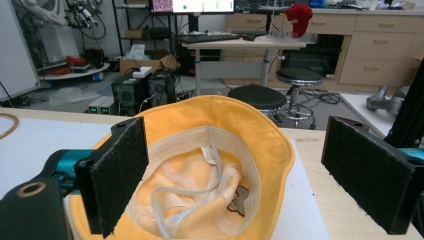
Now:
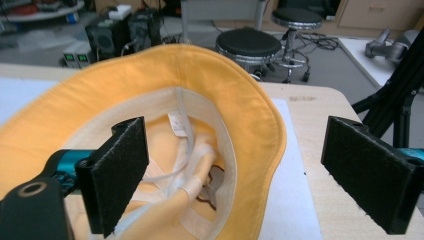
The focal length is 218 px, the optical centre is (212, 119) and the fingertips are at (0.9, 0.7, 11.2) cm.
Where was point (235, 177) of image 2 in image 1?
[259, 186]
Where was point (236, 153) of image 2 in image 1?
[258, 169]
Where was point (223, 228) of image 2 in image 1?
[252, 221]
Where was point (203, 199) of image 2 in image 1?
[233, 209]
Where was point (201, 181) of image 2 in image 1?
[233, 191]
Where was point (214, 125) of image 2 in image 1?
[239, 154]
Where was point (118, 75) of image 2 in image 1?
[166, 116]
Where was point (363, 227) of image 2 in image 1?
[367, 239]
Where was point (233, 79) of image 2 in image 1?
[253, 119]
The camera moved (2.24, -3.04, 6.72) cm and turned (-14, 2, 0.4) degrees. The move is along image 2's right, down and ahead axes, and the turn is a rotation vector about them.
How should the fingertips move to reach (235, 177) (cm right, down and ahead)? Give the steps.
Match in image 1: (259, 186)
Lens distortion: small
With the camera's turn undone = (259, 186) rotated by (14, -2, -0.4) degrees = (250, 130)
Shift in y = 130 - 177 = -47 px
Pixels from centre = 130 - 119 = 11 px
Depth = (focal length * move down - pixels from centre * move ahead) / shift = (218 * (-3.04) - 11 * 6.72) / (-47) = (-662.72 - 73.92) / (-47) = -736.64 / (-47) = 15.7 cm
Right of the camera = (x - centre x) * depth / focal length = (235 - 212) * 15.7 / 218 = 1.7 cm
Down from the camera = (y - centre y) * depth / focal length = (177 - 119) * 15.7 / 218 = 4.2 cm
From the fingertips = (right, down, depth) - fingertips = (1.7, 4.2, 15.7) - (0.9, 0.7, 11.2) = (0.8, 3.5, 4.5) cm
Between the fingers? no
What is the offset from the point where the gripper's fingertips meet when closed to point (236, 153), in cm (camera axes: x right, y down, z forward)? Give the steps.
Match in image 1: (258, 169)
Lens distortion: small
With the camera's turn undone = (258, 169) rotated by (14, -2, -0.4) degrees = (249, 114)
Shift in y = 114 - 153 = -39 px
Pixels from centre = 114 - 119 = -5 px
Depth = (focal length * move down - pixels from centre * move ahead) / shift = (218 * (-3.04) - (-5) * 6.72) / (-39) = (-662.72 - (-33.6)) / (-39) = -629.12 / (-39) = 16.1 cm
Right of the camera = (x - centre x) * depth / focal length = (236 - 212) * 16.1 / 218 = 1.8 cm
Down from the camera = (y - centre y) * depth / focal length = (153 - 119) * 16.1 / 218 = 2.5 cm
From the fingertips = (right, down, depth) - fingertips = (1.8, 2.5, 16.1) - (0.9, 0.7, 11.2) = (0.9, 1.8, 4.9) cm
Between the fingers? no
